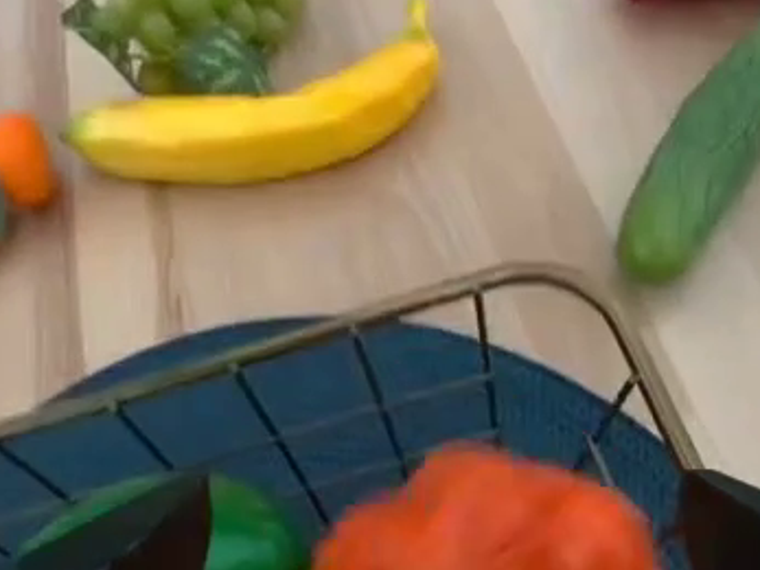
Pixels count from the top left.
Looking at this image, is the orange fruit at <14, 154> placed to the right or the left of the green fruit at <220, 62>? Left.
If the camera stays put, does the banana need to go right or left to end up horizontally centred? Right.
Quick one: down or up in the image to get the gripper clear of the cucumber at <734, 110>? Down.
